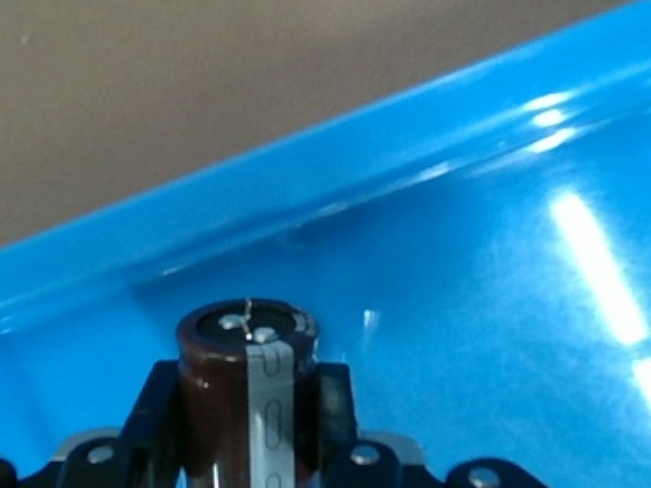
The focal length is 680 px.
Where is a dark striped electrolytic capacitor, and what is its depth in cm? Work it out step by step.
Pixel: (248, 363)
Edge pixels: (186, 428), (313, 427)
Apparent size = √((313 - 186)² + (428 - 427)²) = 127 px
Actual size ≈ 2.6 cm
Distance = focal length · actual size / apparent size = 680 · 2.6 / 127 = 13.9 cm
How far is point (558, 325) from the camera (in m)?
0.166
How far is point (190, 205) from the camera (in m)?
0.143
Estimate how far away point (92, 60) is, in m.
0.176
